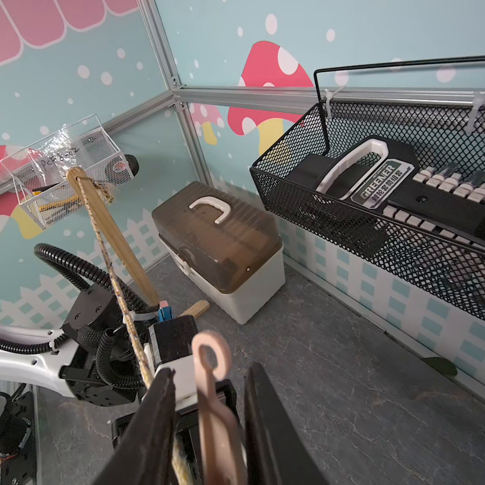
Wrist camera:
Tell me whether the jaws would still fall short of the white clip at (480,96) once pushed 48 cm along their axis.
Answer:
Nope.
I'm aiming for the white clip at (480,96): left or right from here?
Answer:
Right.
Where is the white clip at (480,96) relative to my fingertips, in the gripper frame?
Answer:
26.0 cm right / 8.2 cm up / 23.1 cm forward.
